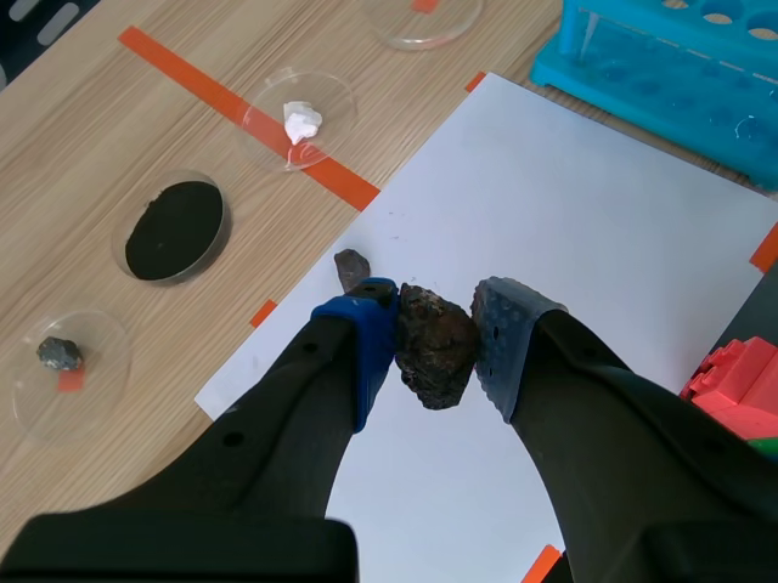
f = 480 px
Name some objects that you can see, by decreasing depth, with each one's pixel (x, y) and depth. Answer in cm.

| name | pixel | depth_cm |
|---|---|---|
| clear petri dish | [261, 137] | 35.9 |
| clear petri dish | [175, 225] | 34.3 |
| black powder | [182, 224] | 34.1 |
| white crumpled piece | [302, 122] | 33.8 |
| orange tape strip | [328, 173] | 33.4 |
| orange tape strip | [68, 381] | 31.9 |
| clear petri dish | [50, 407] | 31.5 |
| small gray stone | [56, 354] | 30.5 |
| blue test tube rack | [700, 75] | 28.4 |
| dark gray rock | [353, 267] | 28.4 |
| white paper sheet | [652, 249] | 26.8 |
| red plastic block | [737, 384] | 20.5 |

